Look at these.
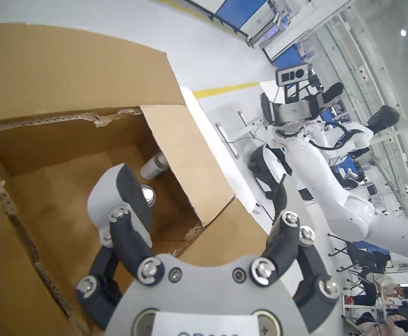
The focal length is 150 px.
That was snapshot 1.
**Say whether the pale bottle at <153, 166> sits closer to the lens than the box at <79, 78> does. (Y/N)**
N

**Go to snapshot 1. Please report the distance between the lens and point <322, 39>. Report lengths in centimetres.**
508 cm

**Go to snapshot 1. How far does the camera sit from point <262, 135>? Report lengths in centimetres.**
264 cm

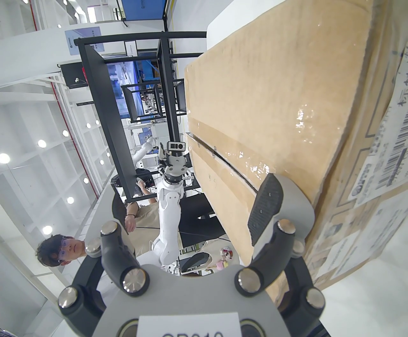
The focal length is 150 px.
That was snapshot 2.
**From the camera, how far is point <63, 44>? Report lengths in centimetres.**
250 cm

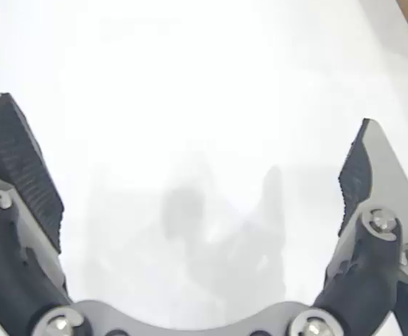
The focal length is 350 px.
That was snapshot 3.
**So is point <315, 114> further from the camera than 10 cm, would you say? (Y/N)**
Y

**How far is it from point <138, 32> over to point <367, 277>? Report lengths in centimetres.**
25 cm

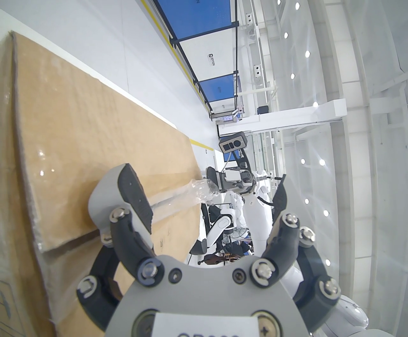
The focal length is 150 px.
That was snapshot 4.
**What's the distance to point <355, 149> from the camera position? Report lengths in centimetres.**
473 cm

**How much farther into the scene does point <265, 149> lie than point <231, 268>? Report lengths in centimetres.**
700 cm

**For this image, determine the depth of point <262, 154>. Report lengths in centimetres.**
715 cm

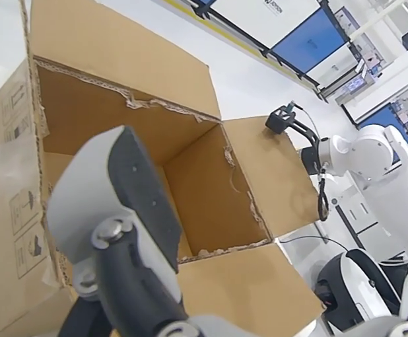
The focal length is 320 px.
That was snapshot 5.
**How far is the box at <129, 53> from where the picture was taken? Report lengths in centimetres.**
47 cm

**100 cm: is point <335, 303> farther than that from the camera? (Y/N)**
Y

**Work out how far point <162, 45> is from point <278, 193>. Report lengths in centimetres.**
31 cm

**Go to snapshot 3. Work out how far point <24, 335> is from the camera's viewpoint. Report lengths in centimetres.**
7 cm

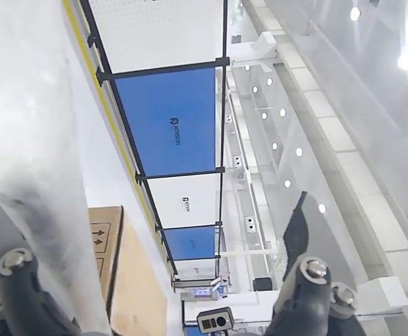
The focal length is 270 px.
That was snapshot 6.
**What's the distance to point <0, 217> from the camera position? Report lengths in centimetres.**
8 cm

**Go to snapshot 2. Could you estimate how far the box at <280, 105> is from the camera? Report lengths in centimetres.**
9 cm

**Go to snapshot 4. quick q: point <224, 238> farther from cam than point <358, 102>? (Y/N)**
N

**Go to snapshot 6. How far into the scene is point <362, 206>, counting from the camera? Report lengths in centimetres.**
673 cm

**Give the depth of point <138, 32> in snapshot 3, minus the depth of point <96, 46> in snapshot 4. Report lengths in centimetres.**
-77 cm

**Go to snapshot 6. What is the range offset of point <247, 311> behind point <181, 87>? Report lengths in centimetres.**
342 cm

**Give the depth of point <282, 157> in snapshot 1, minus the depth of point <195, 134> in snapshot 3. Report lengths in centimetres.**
173 cm

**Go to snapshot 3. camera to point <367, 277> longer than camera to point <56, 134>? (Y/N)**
N

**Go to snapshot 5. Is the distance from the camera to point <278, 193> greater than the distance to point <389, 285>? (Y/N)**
N

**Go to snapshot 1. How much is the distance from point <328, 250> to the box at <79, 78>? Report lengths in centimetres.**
434 cm

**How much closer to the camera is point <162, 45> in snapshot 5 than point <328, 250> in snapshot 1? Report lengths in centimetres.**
250 cm

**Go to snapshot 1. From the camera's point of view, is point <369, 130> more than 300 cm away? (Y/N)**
N

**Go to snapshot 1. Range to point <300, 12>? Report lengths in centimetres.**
421 cm

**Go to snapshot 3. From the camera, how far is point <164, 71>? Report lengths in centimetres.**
26 cm

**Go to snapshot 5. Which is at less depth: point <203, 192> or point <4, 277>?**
point <4, 277>

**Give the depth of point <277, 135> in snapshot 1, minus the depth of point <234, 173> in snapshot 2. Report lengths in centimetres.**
22 cm

